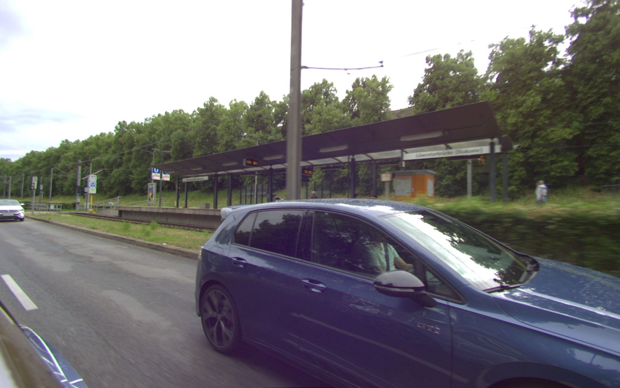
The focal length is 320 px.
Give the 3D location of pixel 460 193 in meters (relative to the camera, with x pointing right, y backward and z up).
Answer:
(15.50, -32.10, -0.05)

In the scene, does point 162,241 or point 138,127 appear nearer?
point 162,241

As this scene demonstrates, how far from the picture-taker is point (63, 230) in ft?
54.0

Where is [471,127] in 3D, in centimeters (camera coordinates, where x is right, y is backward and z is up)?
(547, -1060, 209)

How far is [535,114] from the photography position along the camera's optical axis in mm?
28032

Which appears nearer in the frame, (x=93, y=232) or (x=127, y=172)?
(x=93, y=232)

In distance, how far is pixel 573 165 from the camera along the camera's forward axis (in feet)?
87.6

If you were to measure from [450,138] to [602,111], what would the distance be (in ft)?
76.1

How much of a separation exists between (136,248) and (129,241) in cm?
95

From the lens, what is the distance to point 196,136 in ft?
189

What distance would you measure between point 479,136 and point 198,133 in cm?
5302

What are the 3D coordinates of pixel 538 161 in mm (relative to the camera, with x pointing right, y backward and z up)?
(20530, -28334, 2643)

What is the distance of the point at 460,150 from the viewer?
531 inches

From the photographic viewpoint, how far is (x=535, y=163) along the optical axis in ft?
93.6

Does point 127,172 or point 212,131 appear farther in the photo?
point 127,172

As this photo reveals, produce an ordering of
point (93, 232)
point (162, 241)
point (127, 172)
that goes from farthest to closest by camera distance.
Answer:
point (127, 172), point (93, 232), point (162, 241)

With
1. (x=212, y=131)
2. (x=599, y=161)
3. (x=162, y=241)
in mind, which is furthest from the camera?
(x=212, y=131)

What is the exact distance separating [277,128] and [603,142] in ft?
124

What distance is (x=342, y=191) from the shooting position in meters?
41.5

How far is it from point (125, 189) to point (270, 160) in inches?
2751

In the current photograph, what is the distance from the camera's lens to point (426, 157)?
47.2 feet

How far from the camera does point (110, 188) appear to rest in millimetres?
77850

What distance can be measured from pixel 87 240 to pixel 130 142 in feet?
233
